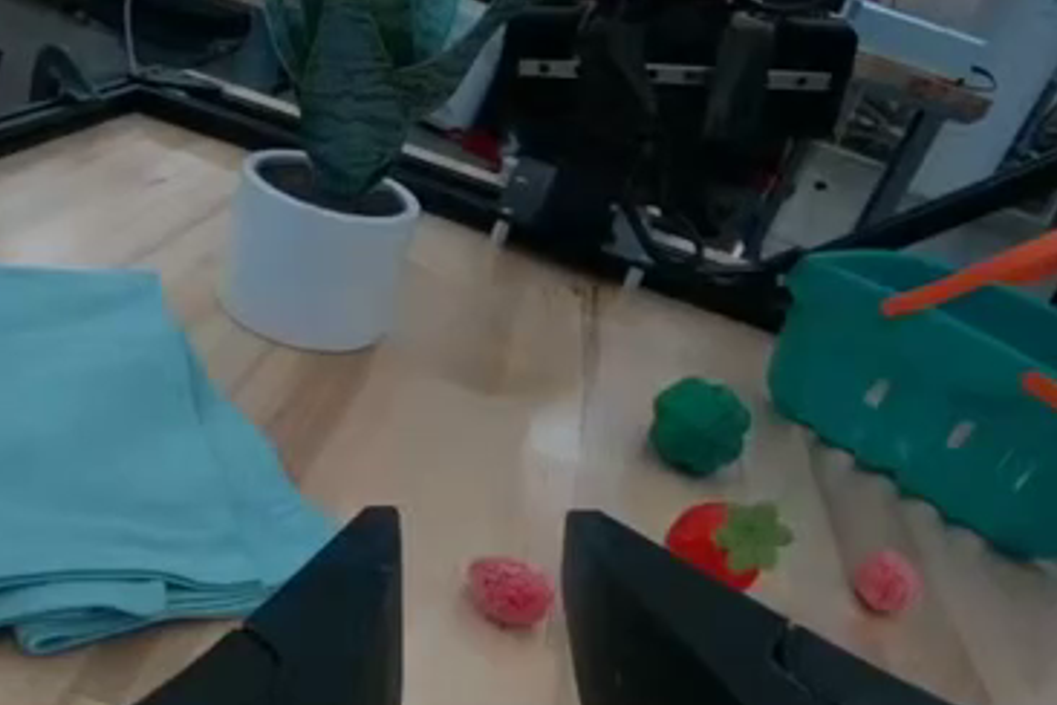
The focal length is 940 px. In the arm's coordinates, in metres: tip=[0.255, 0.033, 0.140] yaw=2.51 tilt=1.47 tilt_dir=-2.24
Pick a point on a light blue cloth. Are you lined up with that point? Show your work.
Light blue cloth: at (67, 507)
Where the gripper would land if lowered vertically: below the picture
Offset right in the picture ≈ -0.084 m
Offset up in the picture ≈ 0.171 m
Picture right, in the arm's axes = (cos(yaw), sin(yaw)) = (cos(2.51), sin(2.51)) = (-0.807, 0.590)
Picture up, in the arm's axes = (-sin(yaw), cos(yaw)) = (-0.590, -0.807)
Move = offset right × picture right + offset up × picture up = -0.084 × (-0.807, 0.590) + 0.171 × (-0.590, -0.807) = (-0.033, -0.188) m
New position = tip + move = (0.255, 0.033) + (-0.033, -0.188) = (0.222, -0.155) m
Length of the move = √((-0.033)² + (-0.188)²) = 0.191 m
Lined up (within 0.02 m)? 0.191 ≥ 0.02, so no
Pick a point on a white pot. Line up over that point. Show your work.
White pot: at (313, 278)
Where the gripper would land if lowered vertically: below the picture
Offset right in the picture ≈ -0.026 m
Offset up in the picture ≈ 0.350 m
Picture right, in the arm's axes = (cos(yaw), sin(yaw)) = (cos(2.51), sin(2.51)) = (-0.807, 0.590)
Picture up, in the arm's axes = (-sin(yaw), cos(yaw)) = (-0.590, -0.807)
Move = offset right × picture right + offset up × picture up = -0.026 × (-0.807, 0.590) + 0.350 × (-0.590, -0.807) = (-0.186, -0.298) m
New position = tip + move = (0.255, 0.033) + (-0.186, -0.298) = (0.069, -0.265) m
Length of the move = √((-0.186)² + (-0.298)²) = 0.351 m
Lined up before moving (within 0.02 m)? 0.351 ≥ 0.02, so no
